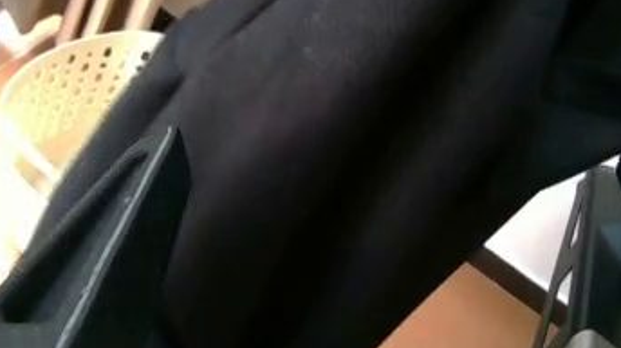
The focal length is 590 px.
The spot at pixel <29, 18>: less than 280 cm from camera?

yes

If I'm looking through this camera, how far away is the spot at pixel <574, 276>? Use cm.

43.1 cm

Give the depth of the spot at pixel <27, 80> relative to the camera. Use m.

0.960 m

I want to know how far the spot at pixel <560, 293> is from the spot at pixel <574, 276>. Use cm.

2.4 cm

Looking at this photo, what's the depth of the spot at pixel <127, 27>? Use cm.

134.1 cm

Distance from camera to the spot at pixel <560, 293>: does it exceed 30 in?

no

